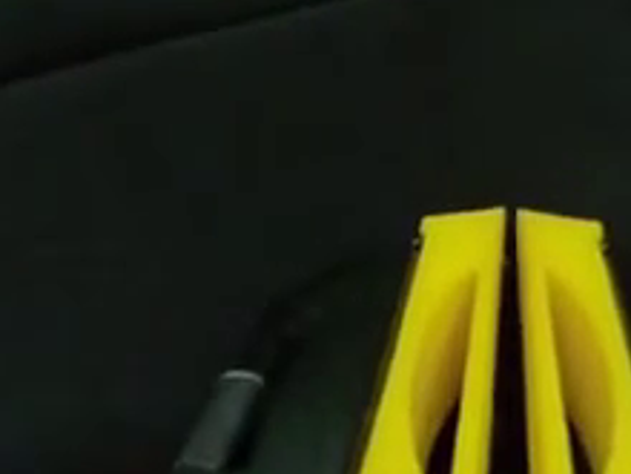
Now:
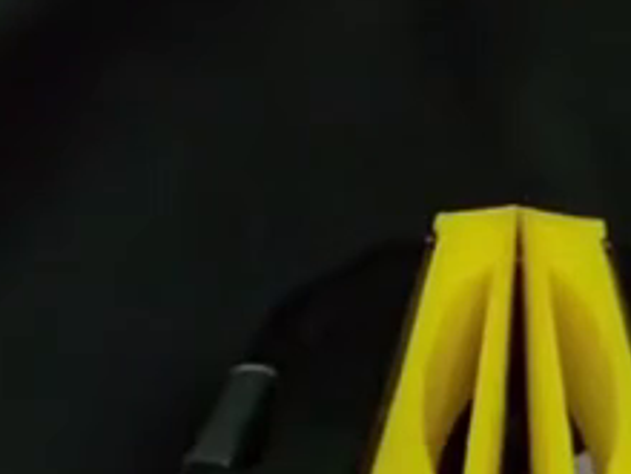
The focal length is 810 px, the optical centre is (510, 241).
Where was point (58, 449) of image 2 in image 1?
out of view
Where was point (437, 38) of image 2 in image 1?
out of view
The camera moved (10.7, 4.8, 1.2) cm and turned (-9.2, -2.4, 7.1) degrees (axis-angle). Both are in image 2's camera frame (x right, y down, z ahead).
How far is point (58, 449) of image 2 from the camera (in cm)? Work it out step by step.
Match in image 1: out of view, so can't triangulate
Depth ≈ 13.4 cm
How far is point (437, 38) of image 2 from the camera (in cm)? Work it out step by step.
Match in image 1: out of view, so can't triangulate
Depth ≈ 18.5 cm
